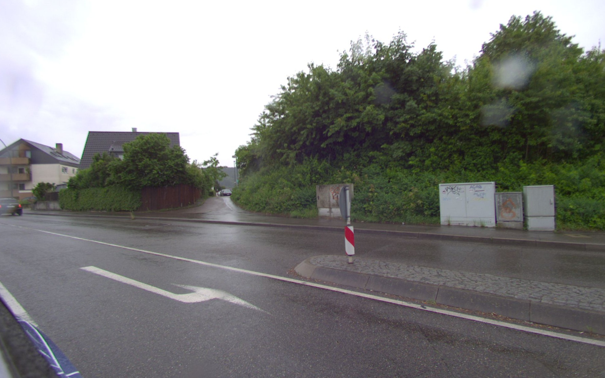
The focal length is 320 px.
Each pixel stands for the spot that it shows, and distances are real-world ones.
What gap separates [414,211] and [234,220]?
27.1 ft

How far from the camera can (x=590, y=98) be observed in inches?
498

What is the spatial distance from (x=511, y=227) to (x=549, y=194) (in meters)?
1.51

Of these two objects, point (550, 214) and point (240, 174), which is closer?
point (550, 214)

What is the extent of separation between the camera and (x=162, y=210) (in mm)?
22856

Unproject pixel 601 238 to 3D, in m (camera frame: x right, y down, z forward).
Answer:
(7.85, 1.28, 8.45)

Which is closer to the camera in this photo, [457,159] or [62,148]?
[457,159]

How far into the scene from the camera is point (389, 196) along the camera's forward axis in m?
13.6

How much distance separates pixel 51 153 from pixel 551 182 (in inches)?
2958

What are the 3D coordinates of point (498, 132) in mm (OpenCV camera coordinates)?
(8406, -2329, 13740)

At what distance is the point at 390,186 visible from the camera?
565 inches

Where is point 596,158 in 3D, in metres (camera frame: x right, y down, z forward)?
(10.71, -1.09, 11.73)

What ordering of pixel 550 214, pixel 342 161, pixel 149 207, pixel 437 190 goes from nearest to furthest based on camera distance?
pixel 550 214, pixel 437 190, pixel 342 161, pixel 149 207

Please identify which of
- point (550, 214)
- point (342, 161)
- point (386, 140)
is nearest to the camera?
point (550, 214)

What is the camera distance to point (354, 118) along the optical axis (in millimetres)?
16451

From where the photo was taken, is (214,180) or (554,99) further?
(214,180)

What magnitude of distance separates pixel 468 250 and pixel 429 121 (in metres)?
6.25

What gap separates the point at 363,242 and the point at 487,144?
696 cm

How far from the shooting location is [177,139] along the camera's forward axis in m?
41.1

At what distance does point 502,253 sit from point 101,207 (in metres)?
25.8

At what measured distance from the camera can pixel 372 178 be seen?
50.7 feet

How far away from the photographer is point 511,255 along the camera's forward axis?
10759mm

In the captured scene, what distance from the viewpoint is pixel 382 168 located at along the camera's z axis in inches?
638
